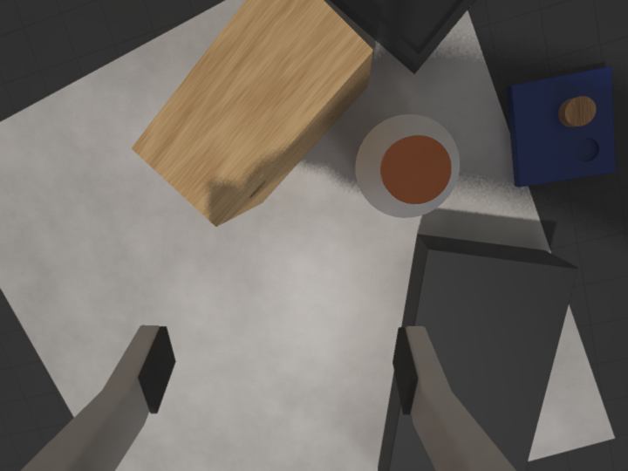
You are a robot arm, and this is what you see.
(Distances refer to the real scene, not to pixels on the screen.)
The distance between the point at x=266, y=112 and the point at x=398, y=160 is 7 cm.
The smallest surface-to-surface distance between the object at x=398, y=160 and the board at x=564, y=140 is 5 cm.
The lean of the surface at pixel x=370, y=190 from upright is 31 deg.
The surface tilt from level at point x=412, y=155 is 0 deg.
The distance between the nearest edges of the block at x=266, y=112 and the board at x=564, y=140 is 9 cm.
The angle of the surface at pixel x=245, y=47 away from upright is 90 deg.
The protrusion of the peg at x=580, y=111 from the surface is 1 cm.
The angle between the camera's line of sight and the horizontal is 77 deg.
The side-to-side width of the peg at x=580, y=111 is 2 cm.
